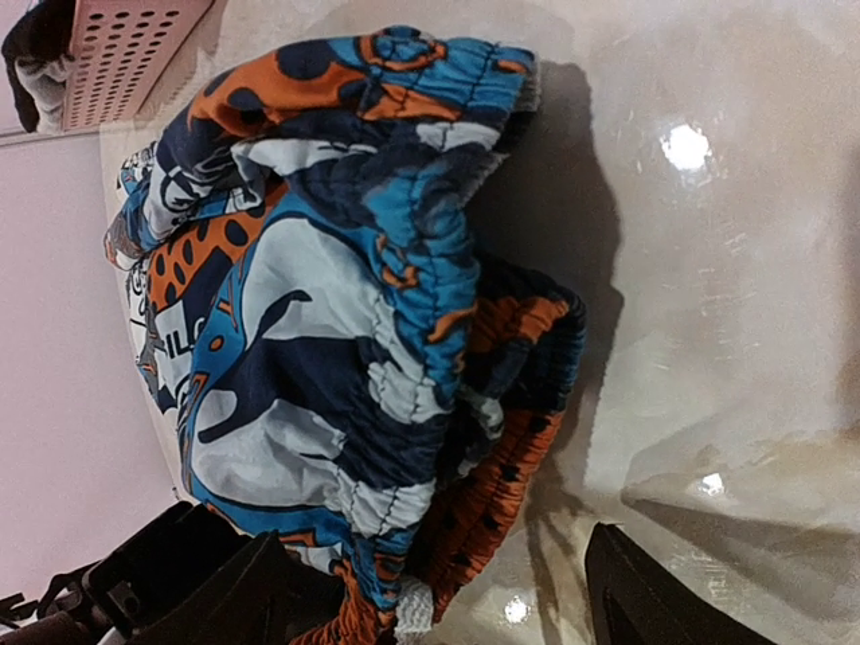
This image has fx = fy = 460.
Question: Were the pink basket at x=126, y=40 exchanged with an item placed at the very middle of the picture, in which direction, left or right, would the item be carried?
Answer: Left

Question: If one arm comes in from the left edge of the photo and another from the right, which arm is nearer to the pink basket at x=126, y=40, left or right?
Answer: Left

